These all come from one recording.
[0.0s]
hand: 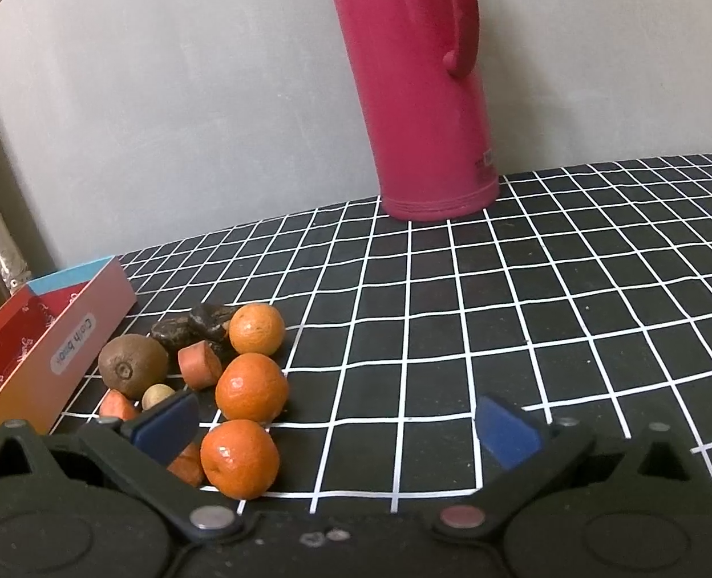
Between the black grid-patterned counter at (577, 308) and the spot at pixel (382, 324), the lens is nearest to the black grid-patterned counter at (577, 308).
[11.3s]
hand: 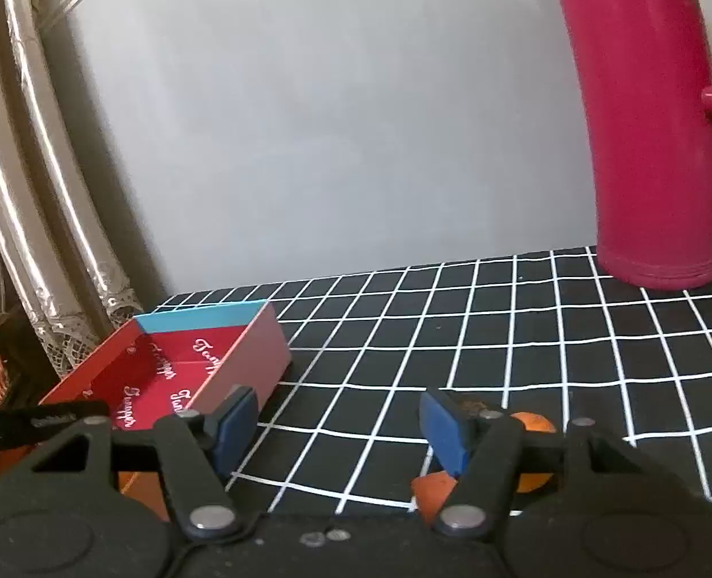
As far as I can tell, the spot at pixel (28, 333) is sixty-one centimetres from the camera.
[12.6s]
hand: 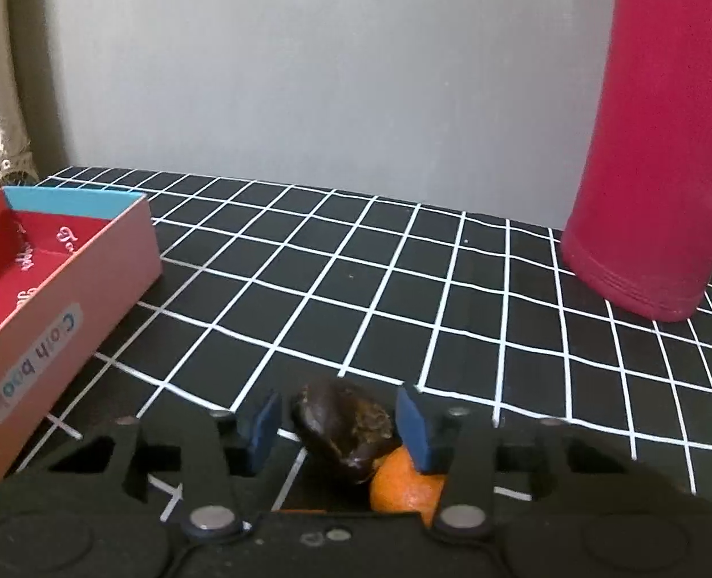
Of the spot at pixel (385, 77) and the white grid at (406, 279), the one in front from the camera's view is the white grid at (406, 279).
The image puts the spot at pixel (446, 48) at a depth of thirty-one centimetres.
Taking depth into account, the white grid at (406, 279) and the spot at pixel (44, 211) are twenty-seven centimetres apart.
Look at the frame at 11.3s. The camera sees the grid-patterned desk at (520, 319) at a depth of thirty-one centimetres.
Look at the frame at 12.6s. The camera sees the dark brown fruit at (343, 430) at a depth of thirteen centimetres.
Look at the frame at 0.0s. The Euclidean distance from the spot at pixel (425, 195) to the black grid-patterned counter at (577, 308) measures twenty centimetres.
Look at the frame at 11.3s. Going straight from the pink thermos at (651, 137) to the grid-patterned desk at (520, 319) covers eighteen centimetres.
